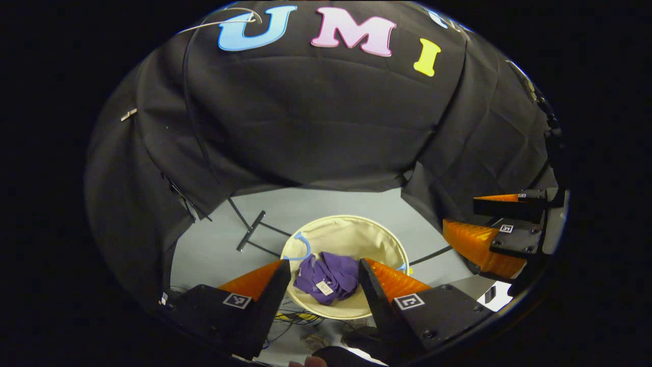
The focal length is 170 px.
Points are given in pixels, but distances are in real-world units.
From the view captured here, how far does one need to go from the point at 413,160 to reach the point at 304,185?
0.732m

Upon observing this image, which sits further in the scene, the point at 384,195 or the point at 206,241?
the point at 384,195

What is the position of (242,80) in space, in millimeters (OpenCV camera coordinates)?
(-322, -462, 447)

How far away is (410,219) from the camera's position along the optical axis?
95.8cm

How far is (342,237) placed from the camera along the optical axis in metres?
0.546

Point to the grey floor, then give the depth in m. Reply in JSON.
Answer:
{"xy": [214, 250], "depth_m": 0.702}

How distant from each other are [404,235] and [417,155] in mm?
589

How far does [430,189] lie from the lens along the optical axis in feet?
3.300

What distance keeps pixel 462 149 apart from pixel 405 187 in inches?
21.46

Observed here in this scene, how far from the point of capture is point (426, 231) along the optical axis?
36.28 inches

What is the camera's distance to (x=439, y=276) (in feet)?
2.636

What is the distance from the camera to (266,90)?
1.654ft

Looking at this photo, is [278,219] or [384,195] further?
[384,195]

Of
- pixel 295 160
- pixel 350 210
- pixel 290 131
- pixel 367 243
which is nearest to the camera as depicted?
pixel 367 243

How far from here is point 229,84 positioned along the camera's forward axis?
44.4cm

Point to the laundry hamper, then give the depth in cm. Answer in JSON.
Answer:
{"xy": [352, 227], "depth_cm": 51.5}

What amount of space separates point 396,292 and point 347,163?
83.2 centimetres

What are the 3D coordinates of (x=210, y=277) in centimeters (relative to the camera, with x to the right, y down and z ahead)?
(-63.5, 58.0, 58.7)

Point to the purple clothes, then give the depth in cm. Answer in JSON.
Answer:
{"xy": [328, 277], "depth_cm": 54.5}

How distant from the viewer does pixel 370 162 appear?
903 millimetres
